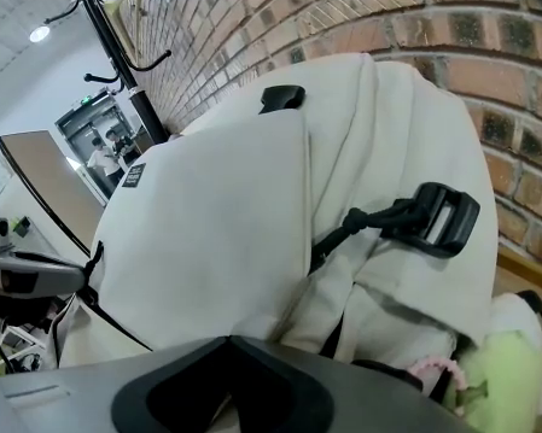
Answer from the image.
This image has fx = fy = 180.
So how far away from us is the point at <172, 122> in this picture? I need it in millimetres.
About 1787 millimetres

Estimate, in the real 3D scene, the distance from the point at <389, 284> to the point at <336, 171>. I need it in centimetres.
About 5.7 centimetres

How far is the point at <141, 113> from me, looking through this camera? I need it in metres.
About 0.418 metres

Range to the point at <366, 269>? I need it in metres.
About 0.085 metres

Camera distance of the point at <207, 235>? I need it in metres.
About 0.109 metres

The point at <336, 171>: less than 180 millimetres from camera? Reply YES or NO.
YES

